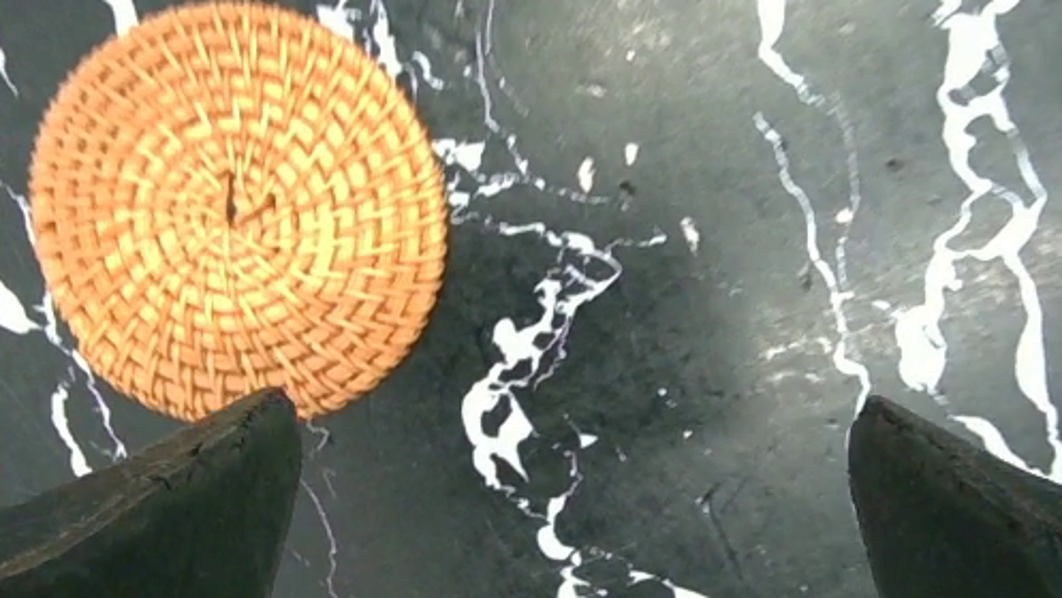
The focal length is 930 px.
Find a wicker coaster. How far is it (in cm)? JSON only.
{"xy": [233, 167], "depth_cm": 21.2}
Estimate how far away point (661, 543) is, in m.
0.234
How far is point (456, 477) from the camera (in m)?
0.230
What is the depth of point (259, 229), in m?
0.215
